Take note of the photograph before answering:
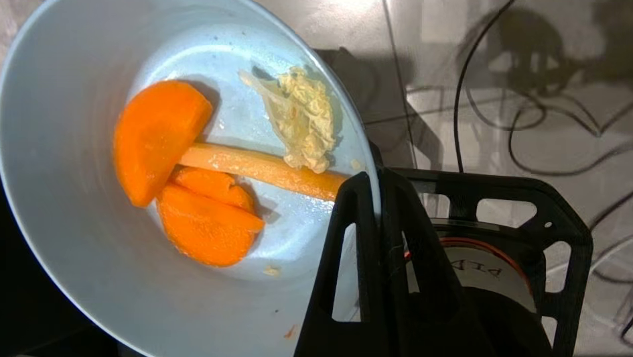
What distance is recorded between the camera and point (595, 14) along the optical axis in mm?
596

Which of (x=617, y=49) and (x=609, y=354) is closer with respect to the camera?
(x=617, y=49)

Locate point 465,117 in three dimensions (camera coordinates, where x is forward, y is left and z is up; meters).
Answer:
(0.697, -0.242, 0.098)

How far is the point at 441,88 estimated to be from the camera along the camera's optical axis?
0.684 meters

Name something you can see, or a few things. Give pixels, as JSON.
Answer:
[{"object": "pale blue dish", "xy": [78, 241]}, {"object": "scraps", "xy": [191, 174]}]

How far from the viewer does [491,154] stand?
0.708 meters

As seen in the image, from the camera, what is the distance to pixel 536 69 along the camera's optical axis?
64.4 cm

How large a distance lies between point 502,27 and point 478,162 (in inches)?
8.37

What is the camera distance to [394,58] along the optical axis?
2.252 ft

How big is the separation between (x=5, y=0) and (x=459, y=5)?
811 mm

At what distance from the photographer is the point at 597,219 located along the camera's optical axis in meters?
0.705

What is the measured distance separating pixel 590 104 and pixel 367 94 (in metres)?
0.344

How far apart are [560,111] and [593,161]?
0.340 feet

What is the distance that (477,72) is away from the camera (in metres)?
0.663

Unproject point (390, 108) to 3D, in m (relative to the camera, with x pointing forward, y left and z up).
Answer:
(0.720, -0.124, 0.115)

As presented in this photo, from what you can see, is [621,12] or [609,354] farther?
[609,354]

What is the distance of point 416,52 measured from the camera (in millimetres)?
674
